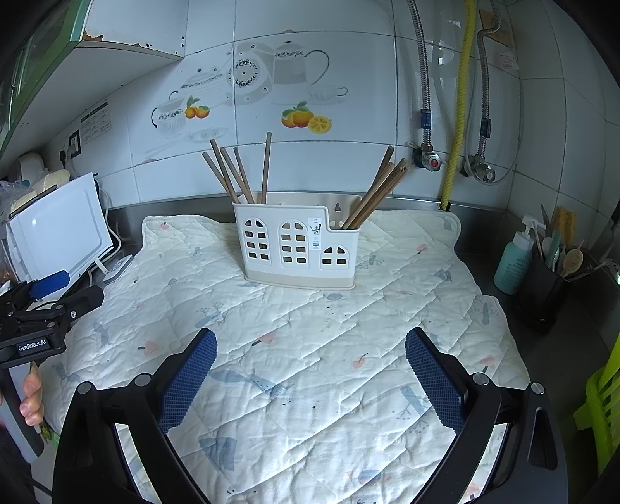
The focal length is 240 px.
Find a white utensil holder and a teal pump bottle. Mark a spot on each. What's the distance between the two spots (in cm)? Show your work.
White utensil holder: pixel (293, 244), depth ≈ 35.7 cm
Teal pump bottle: pixel (504, 278), depth ≈ 36.0 cm
Offset in the image plane ≈ 42.0 cm
Depth offset = 36.0 − 35.7 = 0.3 cm
Total distance = √(offset in the image plane² + depth offset²) = √(42.0² + 0.3²) = 42.0 cm
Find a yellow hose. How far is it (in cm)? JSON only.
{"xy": [455, 154], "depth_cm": 38.8}
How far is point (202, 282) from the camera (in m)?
0.411
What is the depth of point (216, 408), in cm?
21.4
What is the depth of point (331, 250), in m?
0.357
